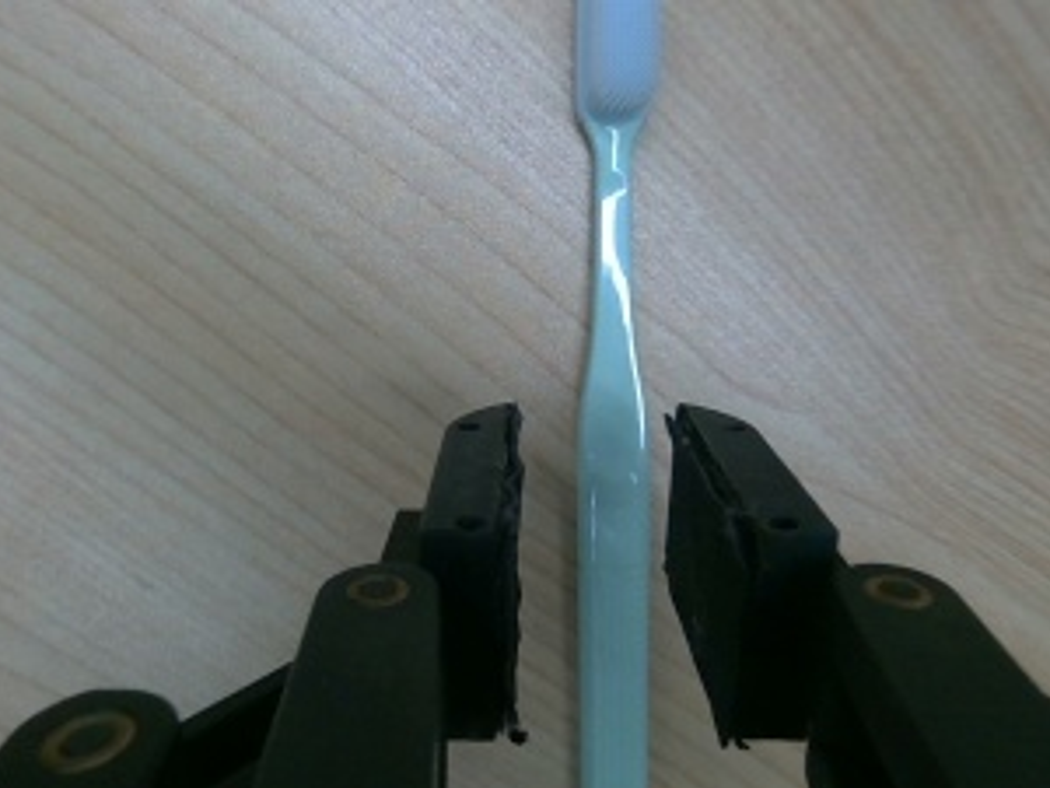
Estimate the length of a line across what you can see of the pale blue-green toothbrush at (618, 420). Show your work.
Real size ≈ 1.2 cm
Edge pixels: (579, 420), (645, 420)
Apparent size = 645 − 579 = 66 px
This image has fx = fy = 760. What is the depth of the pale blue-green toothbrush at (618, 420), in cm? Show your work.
Depth = focal length × real size / apparent size = 760 × 1.2 / 66 = 13.8 cm
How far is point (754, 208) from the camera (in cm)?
13.1
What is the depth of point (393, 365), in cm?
13.2
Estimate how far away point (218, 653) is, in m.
0.137
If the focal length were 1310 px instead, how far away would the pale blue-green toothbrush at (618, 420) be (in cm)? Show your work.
Depth = focal length × real size / apparent size = 1310 × 1.2 / 66 = 23.8 cm
